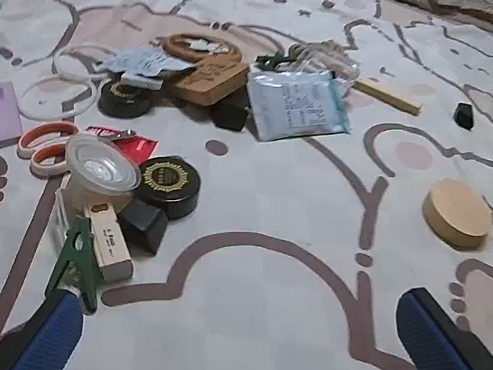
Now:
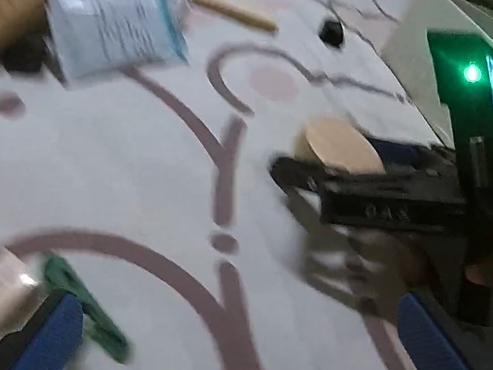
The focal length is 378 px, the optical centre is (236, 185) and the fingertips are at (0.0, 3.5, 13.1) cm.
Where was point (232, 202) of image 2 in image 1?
[373, 234]
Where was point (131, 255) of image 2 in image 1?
[299, 256]
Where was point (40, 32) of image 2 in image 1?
[240, 98]
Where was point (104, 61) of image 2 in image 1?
[289, 128]
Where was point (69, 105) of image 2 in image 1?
[261, 153]
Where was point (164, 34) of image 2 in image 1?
[333, 112]
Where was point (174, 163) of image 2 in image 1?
[334, 202]
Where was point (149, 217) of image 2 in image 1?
[313, 235]
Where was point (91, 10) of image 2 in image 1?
[279, 87]
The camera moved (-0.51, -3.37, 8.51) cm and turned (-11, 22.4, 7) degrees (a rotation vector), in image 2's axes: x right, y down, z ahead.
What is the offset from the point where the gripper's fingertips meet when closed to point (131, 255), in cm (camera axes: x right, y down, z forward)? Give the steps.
Same point in image 1: (299, 256)
Lens distortion: small
With the camera's turn undone = (299, 256) rotated by (11, -22.4, -7) degrees = (153, 183)
Parallax in y = 183 - 255 = -72 px
Pixels from centre = 183 - 185 = -2 px
Depth = (focal length · move down - pixels from centre · move ahead) / parallax = (378 · (-3.37) - (-2) · 8.51) / (-72) = (-1273.86 - (-17.02)) / (-72) = -1256.84 / (-72) = 17.5 cm
Right of the camera ≈ -5.0 cm
Down from the camera ≈ 3.4 cm
From the fingertips = (right, down, depth) - fingertips = (-5.0, 3.4, 17.5) - (0.0, 3.5, 13.1) = (-5.0, -0.1, 4.4) cm
Is that point where the fingertips would close? no
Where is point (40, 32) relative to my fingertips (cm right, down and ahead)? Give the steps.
Same point in image 1: (240, 98)
Lens distortion: too large to triangulate
Depth ≈ 21.9 cm
Right of the camera ≈ -13.4 cm
Down from the camera ≈ -10.4 cm
From the fingertips = (right, down, depth) - fingertips = (-13.4, -10.4, 21.9) - (0.0, 3.5, 13.1) = (-13.4, -13.9, 8.8) cm
Is that point where the fingertips would close? no
